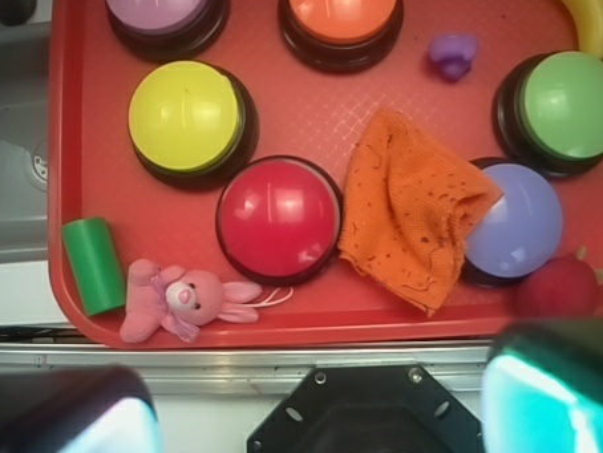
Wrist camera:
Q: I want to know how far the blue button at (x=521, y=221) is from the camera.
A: 0.263 meters
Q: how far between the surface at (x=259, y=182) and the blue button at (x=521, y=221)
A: 0.166 meters
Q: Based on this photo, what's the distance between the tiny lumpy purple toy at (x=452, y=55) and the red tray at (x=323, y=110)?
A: 0.094 meters
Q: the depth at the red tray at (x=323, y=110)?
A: 0.313 meters
